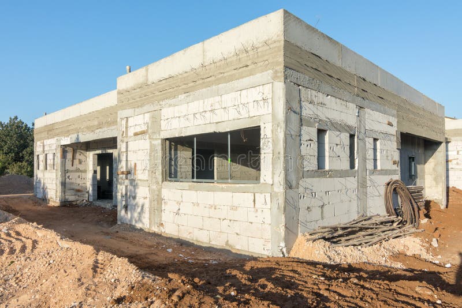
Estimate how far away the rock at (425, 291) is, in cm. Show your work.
Opposite edges: (415, 289), (433, 292)
Actual span ≈ 28.5 cm
Apparent span = sqrt((433 - 415)^2 + (292 - 289)^2) = 18 px
Focal length ≈ 300 px
Depth = focal length * actual span / apparent span = 300 * 28.5 / 18 = 475.0 cm
